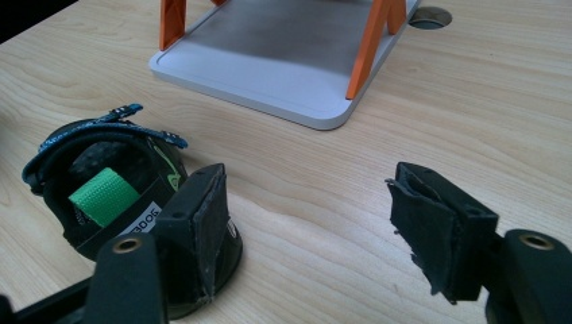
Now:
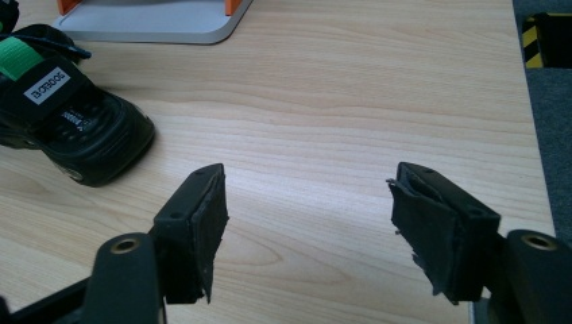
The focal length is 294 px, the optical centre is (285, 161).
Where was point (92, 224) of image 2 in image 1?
out of view
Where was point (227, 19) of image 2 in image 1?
[346, 105]
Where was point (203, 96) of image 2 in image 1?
[304, 212]
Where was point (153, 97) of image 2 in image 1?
[242, 193]
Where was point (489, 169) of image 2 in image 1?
out of view
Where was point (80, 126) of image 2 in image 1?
hidden
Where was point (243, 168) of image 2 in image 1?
out of view
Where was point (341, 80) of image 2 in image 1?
hidden
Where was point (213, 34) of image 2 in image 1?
[326, 121]
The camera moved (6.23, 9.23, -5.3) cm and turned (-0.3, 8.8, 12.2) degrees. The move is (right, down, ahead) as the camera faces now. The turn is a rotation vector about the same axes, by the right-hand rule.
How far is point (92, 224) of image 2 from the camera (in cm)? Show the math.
Same point in image 1: out of view, so can't triangulate
Depth by eye ~ 20.3 cm
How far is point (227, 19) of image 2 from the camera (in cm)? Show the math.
Same point in image 1: (346, 105)
Lens distortion: small
Corrected for the turn = (346, 105) rotated by (0.3, -8.8, -12.2) degrees = (287, 98)
Disparity in y = 98 - 19 = 79 px
Pixels from centre = 98 - 161 = -63 px
Depth = (focal length * move down - pixels from centre * move ahead) / disparity = (294 * 9.23 - (-63) * (-5.3)) / 79 = (2713.62 - 333.9) / 79 = 2379.72 / 79 = 30.1 cm
